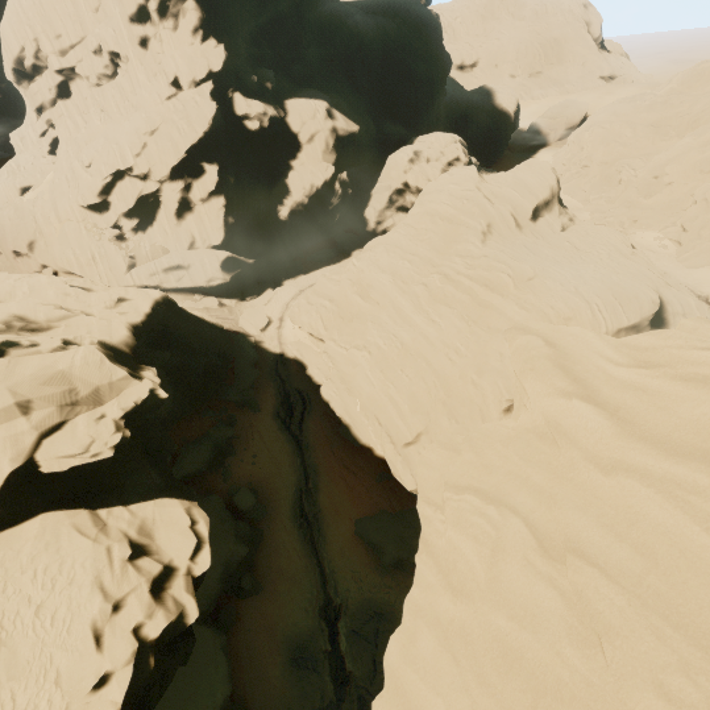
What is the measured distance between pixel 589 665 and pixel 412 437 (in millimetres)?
22238

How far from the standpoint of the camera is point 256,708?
935 inches

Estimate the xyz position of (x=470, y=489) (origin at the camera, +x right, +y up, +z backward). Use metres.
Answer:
(2.72, -3.16, -10.11)

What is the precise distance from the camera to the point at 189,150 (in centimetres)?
4435

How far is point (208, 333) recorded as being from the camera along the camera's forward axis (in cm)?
3445

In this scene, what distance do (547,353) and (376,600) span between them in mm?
24371

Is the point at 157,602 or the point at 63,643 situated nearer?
the point at 63,643

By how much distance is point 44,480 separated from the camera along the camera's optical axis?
14887 millimetres

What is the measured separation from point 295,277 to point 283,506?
3089 centimetres

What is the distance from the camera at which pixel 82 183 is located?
47374mm

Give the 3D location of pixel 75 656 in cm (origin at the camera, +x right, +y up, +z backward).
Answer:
(-709, -763, -1056)

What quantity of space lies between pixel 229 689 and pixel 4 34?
76475 mm

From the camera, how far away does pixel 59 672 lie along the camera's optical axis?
1032 centimetres

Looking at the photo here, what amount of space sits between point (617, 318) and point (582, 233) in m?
11.6

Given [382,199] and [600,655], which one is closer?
[600,655]

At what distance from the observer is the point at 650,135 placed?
2174 inches

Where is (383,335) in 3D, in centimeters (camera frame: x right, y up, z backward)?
(214, 152, -3183)

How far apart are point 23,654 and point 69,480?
242 inches

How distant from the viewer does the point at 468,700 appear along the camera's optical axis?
8262 millimetres

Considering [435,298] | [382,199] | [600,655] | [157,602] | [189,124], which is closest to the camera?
[600,655]

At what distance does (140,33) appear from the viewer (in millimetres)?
46400

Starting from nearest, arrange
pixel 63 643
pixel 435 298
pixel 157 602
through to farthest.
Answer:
pixel 63 643
pixel 157 602
pixel 435 298
